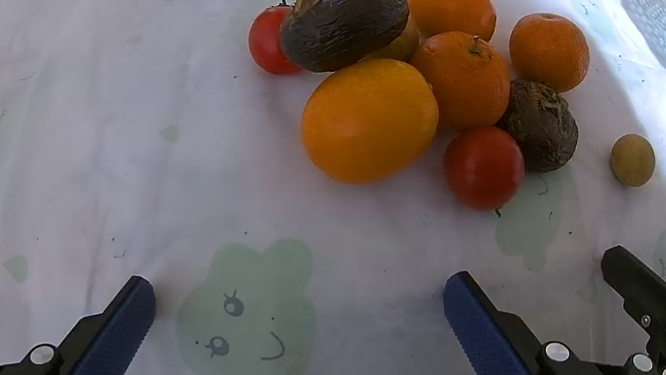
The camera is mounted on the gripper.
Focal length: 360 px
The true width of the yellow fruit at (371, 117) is 4 cm.
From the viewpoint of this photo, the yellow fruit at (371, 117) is 9 cm away.
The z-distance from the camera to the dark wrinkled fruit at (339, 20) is 9 cm.
